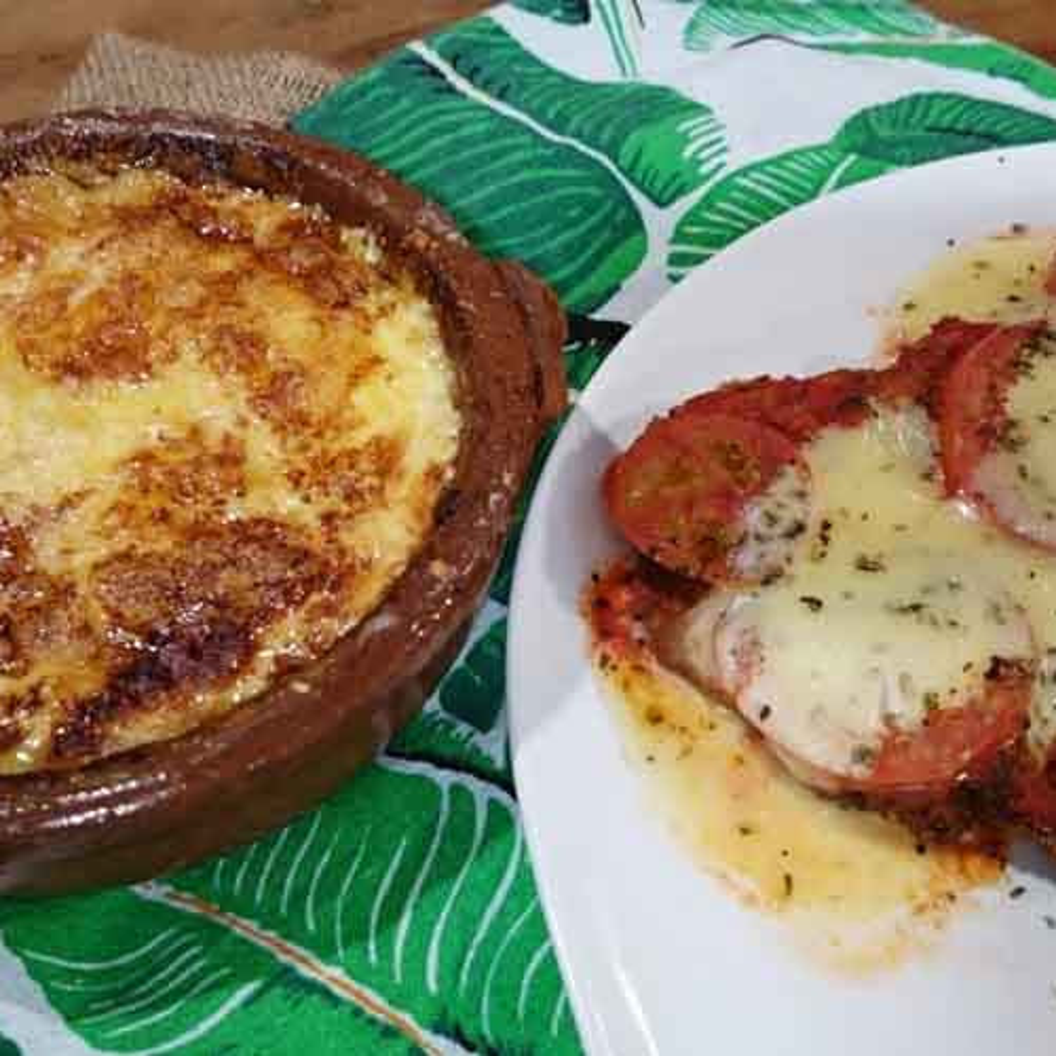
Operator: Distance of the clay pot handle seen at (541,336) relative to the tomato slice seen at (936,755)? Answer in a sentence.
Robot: The clay pot handle seen at (541,336) lies at a distance from the tomato slice seen at (936,755) of about 13.7cm.
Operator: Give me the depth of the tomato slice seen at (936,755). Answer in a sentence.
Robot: The distance from the camera to the tomato slice seen at (936,755) is 55.6cm.
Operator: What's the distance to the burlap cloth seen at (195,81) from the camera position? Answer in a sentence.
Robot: Measured from the camera, the burlap cloth seen at (195,81) is 79.5cm away.
